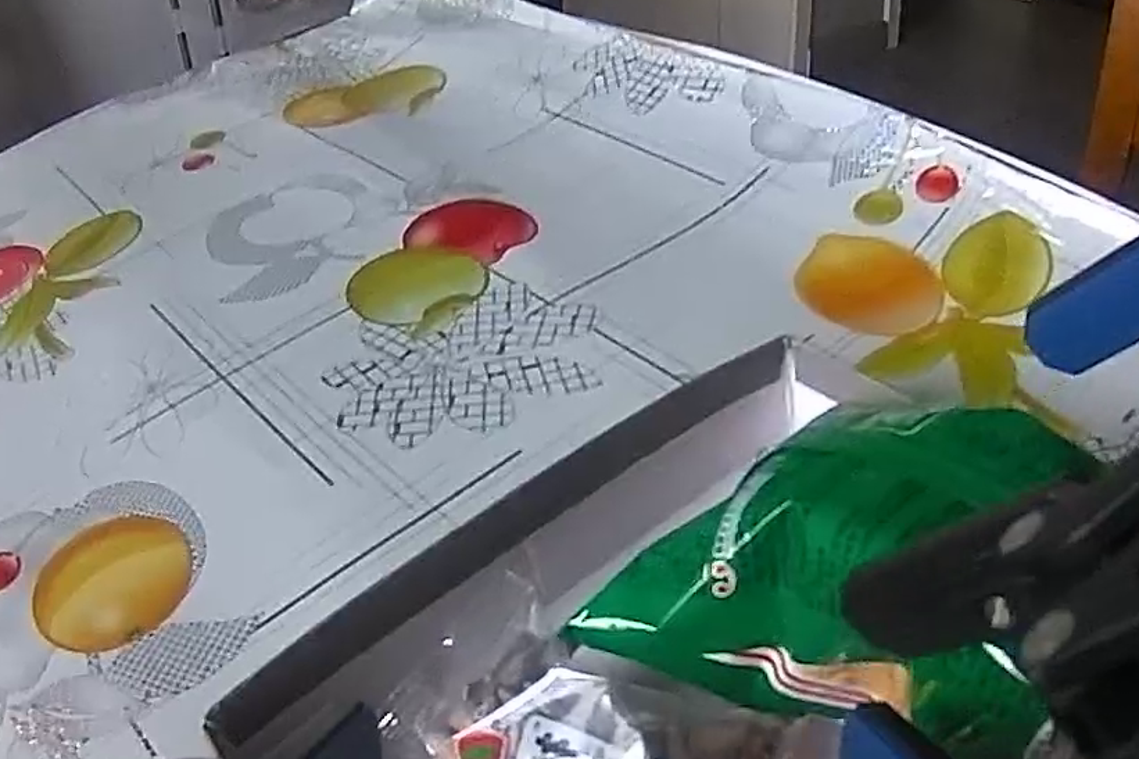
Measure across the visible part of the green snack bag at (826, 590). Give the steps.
Physical size ≈ 6.6 cm
Endpoints: (795, 713), (874, 410)
Size in pixels = sqrt((874 - 795)^2 + (713 - 410)^2) = 313 px
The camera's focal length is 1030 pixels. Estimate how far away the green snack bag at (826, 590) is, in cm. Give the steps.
Distance = focal length * physical size / size in pixels = 1030 * 6.6 / 313 = 21.7 cm
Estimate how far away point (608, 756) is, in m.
0.200
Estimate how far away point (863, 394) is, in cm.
28.0
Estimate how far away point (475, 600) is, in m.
0.241
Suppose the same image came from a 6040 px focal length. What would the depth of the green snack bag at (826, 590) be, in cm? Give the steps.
Distance = focal length * physical size / size in pixels = 6040 * 6.6 / 313 = 127.4 cm
